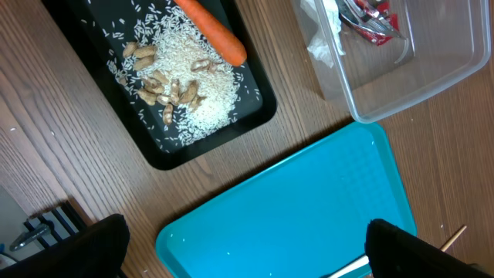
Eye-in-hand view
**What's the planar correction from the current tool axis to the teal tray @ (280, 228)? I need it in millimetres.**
Move the gripper 56 mm right and 254 mm down.

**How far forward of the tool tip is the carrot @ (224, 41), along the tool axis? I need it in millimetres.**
Close to 261 mm.

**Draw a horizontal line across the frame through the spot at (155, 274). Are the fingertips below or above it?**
In the frame, the fingertips are above the spot at (155, 274).

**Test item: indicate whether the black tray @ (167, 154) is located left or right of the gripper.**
Left for the black tray @ (167, 154).

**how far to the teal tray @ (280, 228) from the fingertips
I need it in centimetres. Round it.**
Something like 36 cm.

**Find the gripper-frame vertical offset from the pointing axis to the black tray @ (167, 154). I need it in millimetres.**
You'd move 105 mm down.

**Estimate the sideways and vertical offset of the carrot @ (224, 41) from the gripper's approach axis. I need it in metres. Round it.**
To line the gripper up with the carrot @ (224, 41) in its own frame, it should move 0.03 m left and 0.05 m up.

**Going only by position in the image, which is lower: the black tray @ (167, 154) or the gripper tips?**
In the image, the gripper tips appear lower than the black tray @ (167, 154).

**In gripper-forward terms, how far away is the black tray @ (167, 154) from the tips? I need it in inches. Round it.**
Roughly 10 in.

